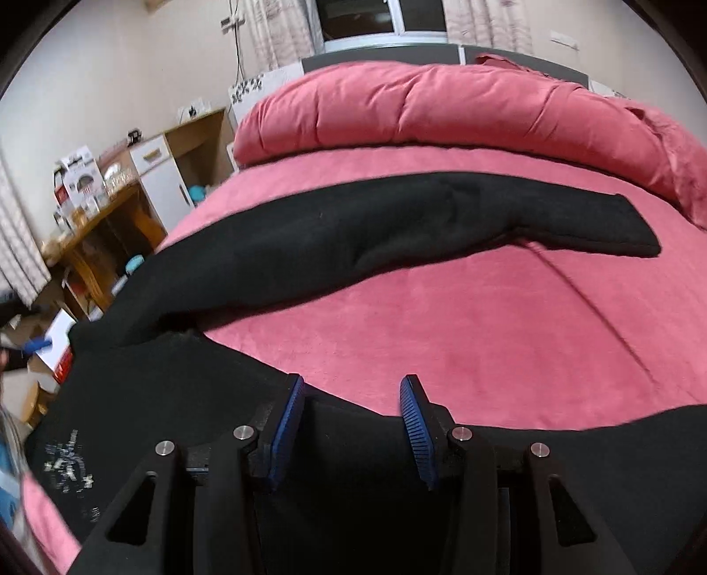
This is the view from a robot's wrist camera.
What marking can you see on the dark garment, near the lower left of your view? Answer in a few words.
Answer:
A small white printed design
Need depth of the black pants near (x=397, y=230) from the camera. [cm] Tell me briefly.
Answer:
I'd say 22.0 centimeters.
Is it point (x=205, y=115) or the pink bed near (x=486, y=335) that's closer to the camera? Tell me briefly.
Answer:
The pink bed near (x=486, y=335) is nearer the lens.
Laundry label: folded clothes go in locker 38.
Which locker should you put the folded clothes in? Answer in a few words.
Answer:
Locker 38
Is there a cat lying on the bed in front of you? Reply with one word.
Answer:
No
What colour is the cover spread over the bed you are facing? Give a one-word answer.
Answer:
Pink
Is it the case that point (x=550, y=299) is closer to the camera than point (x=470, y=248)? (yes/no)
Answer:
Yes
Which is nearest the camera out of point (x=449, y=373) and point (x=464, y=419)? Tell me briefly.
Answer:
Point (x=464, y=419), by the look of it.
